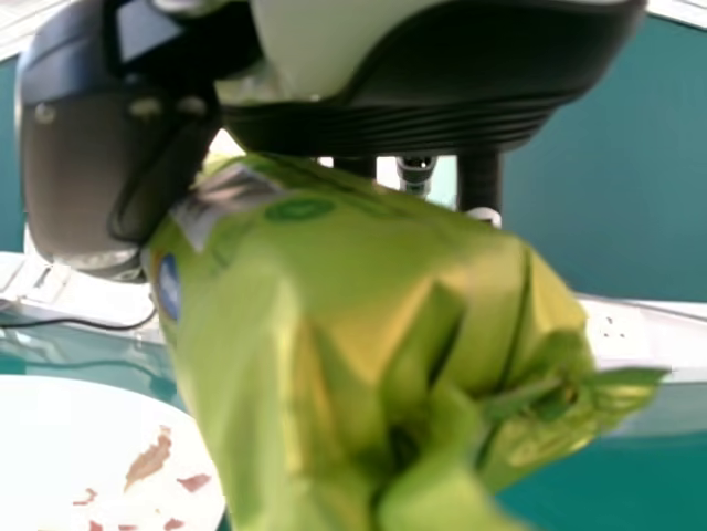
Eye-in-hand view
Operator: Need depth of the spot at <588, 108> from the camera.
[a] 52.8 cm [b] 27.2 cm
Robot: a
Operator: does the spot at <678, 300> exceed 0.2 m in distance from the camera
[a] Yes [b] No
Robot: a
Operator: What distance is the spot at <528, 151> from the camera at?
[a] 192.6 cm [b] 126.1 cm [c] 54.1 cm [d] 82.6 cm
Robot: c
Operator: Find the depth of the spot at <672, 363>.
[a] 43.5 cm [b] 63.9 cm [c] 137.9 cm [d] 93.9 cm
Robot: a
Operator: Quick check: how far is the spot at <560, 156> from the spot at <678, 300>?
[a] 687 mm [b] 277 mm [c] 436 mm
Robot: b
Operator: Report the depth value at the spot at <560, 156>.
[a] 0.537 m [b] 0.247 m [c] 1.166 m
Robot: a
